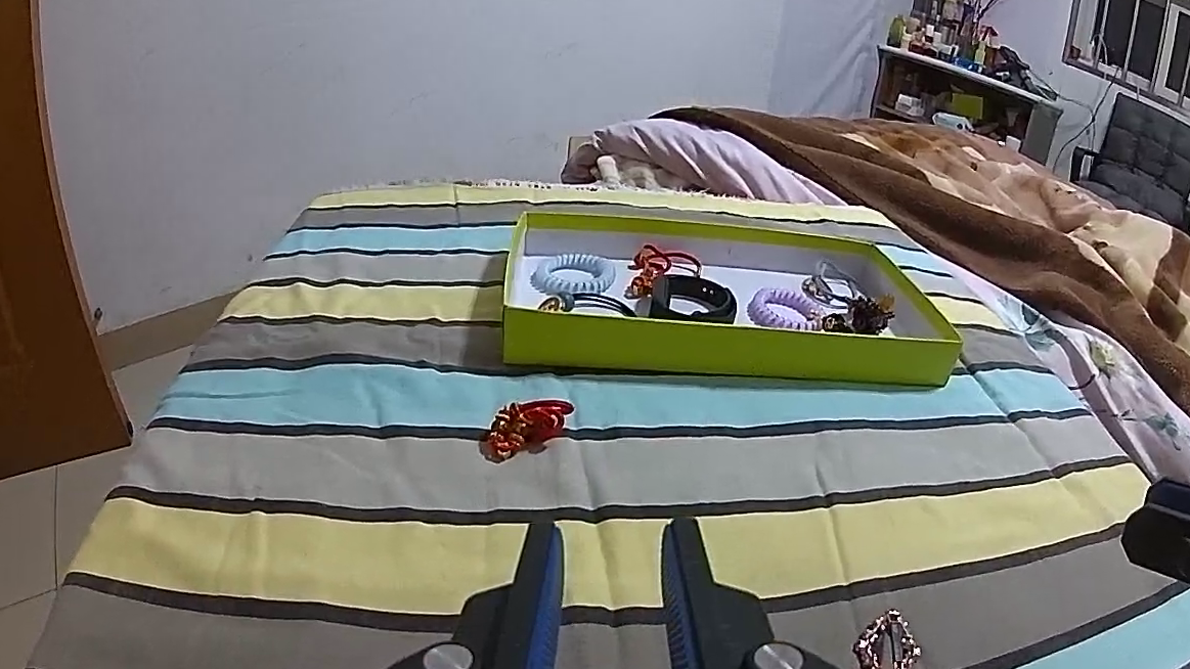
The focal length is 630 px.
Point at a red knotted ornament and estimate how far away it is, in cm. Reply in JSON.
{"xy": [527, 428], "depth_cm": 27.9}
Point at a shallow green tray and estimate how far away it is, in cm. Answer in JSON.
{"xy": [726, 361], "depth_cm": 33.8}
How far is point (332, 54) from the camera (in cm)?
109.4
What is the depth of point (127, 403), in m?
0.98
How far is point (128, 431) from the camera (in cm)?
88.7
